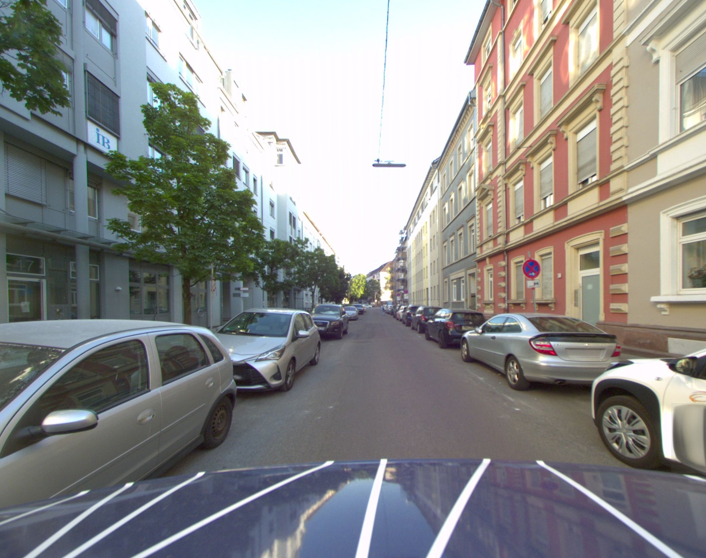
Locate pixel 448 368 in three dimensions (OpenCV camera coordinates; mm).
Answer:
(2585, 2356, 7632)

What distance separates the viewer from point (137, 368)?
2616 mm

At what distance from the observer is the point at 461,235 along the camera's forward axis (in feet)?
75.9

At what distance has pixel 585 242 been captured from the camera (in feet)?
29.9

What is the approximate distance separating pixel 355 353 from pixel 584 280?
8.11m

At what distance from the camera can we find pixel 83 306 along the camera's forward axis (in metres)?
10.6

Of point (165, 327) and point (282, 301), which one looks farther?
point (282, 301)

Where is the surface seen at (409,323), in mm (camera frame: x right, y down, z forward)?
(4076, 3091, 20643)

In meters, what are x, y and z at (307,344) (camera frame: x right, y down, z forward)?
(-0.99, 1.54, 7.10)

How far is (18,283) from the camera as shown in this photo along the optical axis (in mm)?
9749

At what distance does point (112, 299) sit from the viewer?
12575 millimetres

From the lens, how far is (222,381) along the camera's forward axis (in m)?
3.65

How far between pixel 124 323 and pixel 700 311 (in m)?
17.8

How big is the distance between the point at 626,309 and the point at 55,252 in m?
17.1

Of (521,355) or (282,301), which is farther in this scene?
(282,301)

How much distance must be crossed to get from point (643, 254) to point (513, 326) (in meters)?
4.65

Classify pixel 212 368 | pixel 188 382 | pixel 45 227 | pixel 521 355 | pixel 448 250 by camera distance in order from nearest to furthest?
pixel 188 382, pixel 212 368, pixel 521 355, pixel 45 227, pixel 448 250

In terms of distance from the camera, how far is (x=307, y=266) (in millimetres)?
29308

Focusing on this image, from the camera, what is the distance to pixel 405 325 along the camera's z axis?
22326 mm

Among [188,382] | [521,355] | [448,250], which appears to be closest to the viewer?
[188,382]

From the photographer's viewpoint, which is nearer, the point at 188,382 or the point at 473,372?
the point at 188,382

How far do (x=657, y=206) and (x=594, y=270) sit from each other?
3497mm

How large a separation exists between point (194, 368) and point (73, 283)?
1108 centimetres
